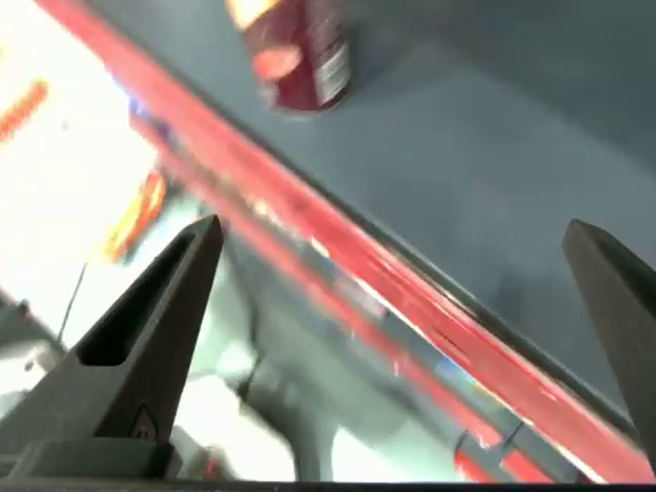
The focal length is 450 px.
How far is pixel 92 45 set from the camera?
39.8 centimetres

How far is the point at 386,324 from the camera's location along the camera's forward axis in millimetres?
675

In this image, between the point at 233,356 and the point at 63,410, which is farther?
the point at 233,356

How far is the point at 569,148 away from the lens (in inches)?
11.14

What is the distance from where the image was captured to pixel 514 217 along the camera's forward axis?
0.888ft

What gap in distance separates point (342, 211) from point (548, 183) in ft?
0.440

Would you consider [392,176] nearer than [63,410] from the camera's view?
No

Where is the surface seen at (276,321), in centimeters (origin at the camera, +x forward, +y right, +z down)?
(123.9, -13.7, 20.8)

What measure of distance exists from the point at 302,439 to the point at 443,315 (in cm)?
96.8

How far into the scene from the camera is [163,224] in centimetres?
135.2

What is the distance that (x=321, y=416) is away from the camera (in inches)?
44.63

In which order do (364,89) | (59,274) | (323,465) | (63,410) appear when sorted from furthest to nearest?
(59,274) → (323,465) → (364,89) → (63,410)

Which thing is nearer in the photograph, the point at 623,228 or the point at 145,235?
the point at 623,228

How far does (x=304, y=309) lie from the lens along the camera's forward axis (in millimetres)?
1225

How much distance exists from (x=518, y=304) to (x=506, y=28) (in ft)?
0.700

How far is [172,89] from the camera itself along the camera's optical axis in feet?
1.152

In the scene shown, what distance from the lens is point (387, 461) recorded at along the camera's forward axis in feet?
3.507

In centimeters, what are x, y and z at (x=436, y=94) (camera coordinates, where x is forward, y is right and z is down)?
(31.2, 7.8, -10.8)

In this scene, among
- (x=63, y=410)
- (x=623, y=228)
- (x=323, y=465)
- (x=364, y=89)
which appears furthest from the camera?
(x=323, y=465)

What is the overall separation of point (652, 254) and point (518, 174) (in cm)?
9.2

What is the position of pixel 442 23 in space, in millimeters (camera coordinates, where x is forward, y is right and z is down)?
(335, 88, -171)

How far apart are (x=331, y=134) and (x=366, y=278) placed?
0.103m

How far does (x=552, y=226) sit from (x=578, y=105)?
95mm
